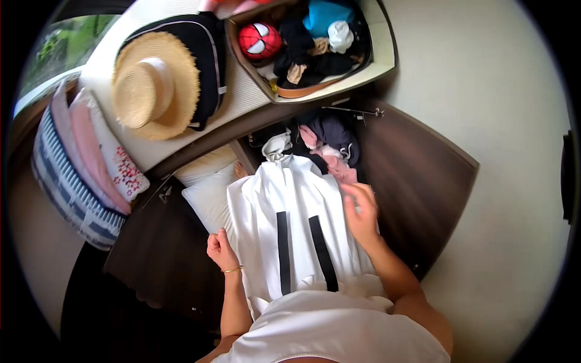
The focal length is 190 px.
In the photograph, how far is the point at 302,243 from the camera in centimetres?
49.7

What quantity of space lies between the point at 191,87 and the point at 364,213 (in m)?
0.502

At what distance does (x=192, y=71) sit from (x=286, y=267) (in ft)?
1.836

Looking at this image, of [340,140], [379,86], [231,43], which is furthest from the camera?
[340,140]

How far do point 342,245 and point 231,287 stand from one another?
0.314m

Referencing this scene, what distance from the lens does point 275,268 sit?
48.0 centimetres

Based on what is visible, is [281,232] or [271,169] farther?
[271,169]

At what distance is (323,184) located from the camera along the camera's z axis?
62.7 cm

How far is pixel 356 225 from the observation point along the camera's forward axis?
0.358m

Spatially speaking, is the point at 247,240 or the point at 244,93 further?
the point at 247,240

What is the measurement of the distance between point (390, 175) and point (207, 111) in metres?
0.602

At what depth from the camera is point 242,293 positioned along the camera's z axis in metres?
0.386

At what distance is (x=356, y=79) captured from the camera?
38.5 cm

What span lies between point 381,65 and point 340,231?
0.481 metres

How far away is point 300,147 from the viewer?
2.617ft

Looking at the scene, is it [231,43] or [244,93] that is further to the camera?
[244,93]

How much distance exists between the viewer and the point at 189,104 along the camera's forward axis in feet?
1.362

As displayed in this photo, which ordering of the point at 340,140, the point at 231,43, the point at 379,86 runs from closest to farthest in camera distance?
the point at 231,43
the point at 379,86
the point at 340,140

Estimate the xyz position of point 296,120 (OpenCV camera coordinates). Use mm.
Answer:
(23, -238, 753)

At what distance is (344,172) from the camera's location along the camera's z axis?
0.822 metres

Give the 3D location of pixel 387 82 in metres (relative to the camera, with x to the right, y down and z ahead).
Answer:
(0.279, -0.277, 0.437)

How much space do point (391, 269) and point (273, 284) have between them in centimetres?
30.8

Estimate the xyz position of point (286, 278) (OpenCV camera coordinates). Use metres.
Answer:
(-0.011, 0.258, 0.426)
